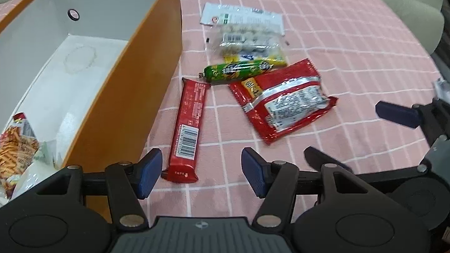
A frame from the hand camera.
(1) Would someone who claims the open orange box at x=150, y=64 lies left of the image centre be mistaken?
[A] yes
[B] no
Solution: B
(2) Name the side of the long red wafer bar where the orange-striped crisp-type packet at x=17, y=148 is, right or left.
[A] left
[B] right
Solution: A
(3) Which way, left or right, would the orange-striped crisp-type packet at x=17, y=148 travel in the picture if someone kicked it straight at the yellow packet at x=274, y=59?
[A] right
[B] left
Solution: A
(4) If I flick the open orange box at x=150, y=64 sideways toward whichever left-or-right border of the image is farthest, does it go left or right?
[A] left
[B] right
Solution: B
